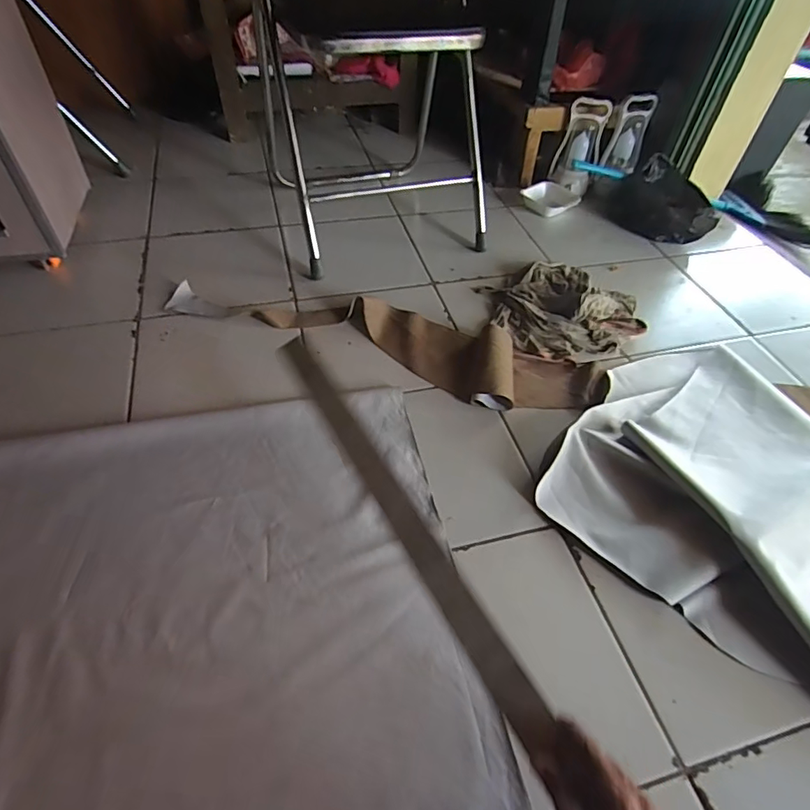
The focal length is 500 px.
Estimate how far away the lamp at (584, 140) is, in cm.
134.1
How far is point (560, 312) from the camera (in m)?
1.01
